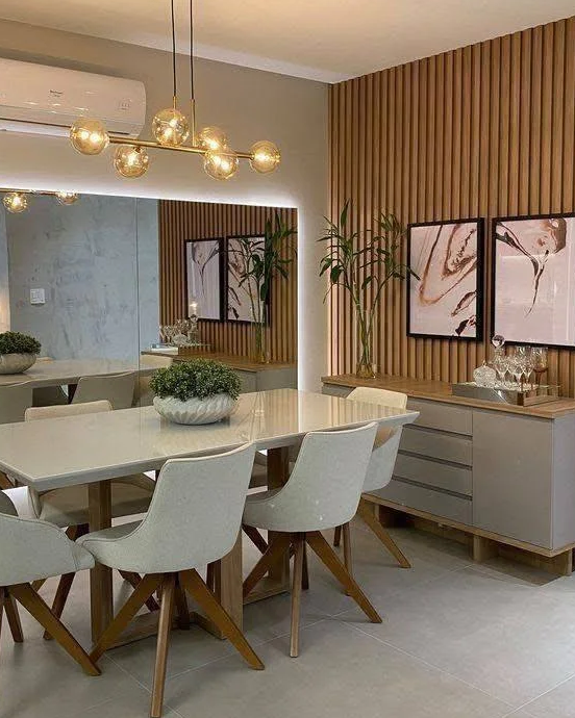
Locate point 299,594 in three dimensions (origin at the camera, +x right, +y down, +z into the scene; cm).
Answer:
(5, 95, 326)

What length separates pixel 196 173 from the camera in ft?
15.7

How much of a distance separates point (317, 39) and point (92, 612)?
10.4ft

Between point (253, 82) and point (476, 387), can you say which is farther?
point (253, 82)

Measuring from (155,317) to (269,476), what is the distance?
144 centimetres

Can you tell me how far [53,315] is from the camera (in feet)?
14.2

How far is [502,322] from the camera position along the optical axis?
14.4 ft

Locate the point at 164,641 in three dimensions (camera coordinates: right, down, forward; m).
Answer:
(-0.43, 0.98, 2.83)

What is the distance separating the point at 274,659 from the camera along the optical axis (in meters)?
3.16

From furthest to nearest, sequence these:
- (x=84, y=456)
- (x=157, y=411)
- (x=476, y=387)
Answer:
(x=476, y=387)
(x=157, y=411)
(x=84, y=456)

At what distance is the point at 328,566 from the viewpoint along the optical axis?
3428 millimetres

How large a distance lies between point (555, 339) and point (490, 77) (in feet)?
4.89

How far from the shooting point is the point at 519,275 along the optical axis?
169 inches

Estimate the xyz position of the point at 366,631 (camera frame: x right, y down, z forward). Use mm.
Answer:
(329, 1142, 3417)

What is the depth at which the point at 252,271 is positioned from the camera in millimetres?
5135

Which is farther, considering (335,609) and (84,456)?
(335,609)

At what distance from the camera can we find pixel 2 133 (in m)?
4.02

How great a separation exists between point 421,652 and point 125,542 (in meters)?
1.30

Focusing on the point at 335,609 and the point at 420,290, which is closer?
the point at 335,609

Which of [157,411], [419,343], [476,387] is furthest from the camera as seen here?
[419,343]

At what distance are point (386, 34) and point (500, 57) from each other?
2.07ft

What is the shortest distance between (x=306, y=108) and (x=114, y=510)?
10.2 feet

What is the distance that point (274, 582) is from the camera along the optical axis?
3.84 metres
